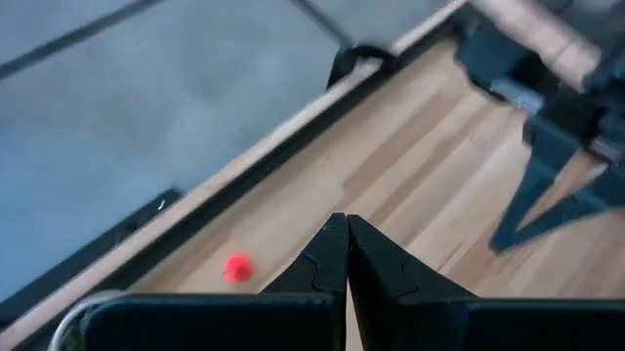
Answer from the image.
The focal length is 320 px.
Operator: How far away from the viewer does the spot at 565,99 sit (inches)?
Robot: I'd say 6.6 in.
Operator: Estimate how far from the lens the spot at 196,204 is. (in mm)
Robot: Around 373 mm.
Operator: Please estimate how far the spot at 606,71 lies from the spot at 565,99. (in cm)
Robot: Best guess: 2.0 cm.
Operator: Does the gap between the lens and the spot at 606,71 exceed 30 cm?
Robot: No
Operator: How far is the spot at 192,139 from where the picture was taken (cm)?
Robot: 134.5 cm, roughly.
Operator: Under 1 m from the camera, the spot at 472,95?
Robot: Yes
